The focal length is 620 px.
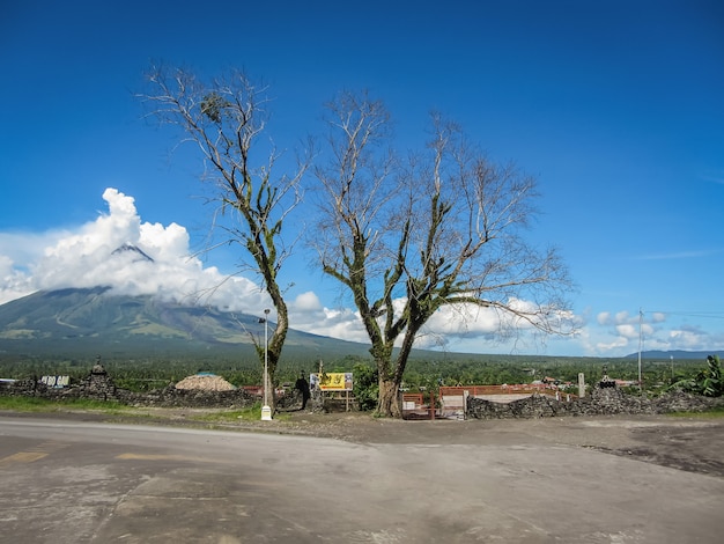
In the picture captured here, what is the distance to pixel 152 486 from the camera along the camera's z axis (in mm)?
9734

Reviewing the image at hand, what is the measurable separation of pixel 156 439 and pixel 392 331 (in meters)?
11.2

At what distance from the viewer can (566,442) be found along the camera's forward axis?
17.2m

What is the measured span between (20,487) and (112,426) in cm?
1046

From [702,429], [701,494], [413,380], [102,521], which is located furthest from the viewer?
[413,380]

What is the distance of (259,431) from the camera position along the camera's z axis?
64.9 feet

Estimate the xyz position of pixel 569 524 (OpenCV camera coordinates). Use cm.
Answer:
(303, 369, 904)

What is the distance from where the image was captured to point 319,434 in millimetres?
19219

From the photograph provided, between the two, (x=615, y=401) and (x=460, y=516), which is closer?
(x=460, y=516)

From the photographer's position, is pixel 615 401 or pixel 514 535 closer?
pixel 514 535

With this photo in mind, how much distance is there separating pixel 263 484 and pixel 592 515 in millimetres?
5357

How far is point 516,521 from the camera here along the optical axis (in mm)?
9031

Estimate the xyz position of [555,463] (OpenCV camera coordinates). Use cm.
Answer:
(433, 428, 1384)

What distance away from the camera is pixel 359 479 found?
37.9ft

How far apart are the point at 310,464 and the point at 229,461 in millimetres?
1678

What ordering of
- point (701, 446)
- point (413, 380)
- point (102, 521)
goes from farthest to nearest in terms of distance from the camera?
point (413, 380) → point (701, 446) → point (102, 521)

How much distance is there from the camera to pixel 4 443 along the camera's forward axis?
14156 mm

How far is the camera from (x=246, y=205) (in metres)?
25.1

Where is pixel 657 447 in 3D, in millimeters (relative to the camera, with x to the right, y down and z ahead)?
(7652, 4538, 16016)

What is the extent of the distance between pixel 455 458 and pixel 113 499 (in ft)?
26.0

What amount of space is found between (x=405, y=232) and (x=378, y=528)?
54.7 ft

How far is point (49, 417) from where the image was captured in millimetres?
22531

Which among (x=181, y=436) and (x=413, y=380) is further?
(x=413, y=380)
